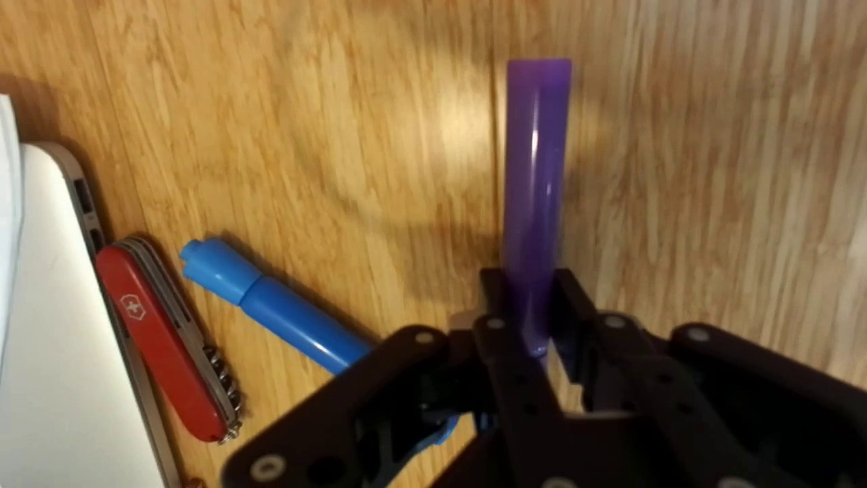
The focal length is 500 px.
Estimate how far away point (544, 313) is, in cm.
15.8
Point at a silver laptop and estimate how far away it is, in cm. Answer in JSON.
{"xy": [82, 434], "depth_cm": 21.5}
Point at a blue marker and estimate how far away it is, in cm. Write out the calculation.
Position in the image: (224, 273)
Edges: (260, 324), (285, 285)
Size in the image = sqrt((285 - 260)^2 + (324 - 285)^2) = 46 px
True size ≈ 1.7 cm
Distance from the camera = focal length * true size / size in the image = 500 * 1.7 / 46 = 18.5 cm
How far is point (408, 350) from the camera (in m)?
0.115
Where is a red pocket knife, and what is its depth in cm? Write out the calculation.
Position in the image: (185, 363)
Edges: (111, 245), (232, 439)
Size in the image = sqrt((232 - 111)^2 + (439 - 245)^2) = 229 px
True size ≈ 9.1 cm
Distance from the camera = focal length * true size / size in the image = 500 * 9.1 / 229 = 19.9 cm
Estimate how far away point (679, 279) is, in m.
0.179
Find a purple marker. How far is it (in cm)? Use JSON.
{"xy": [540, 76], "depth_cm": 12.9}
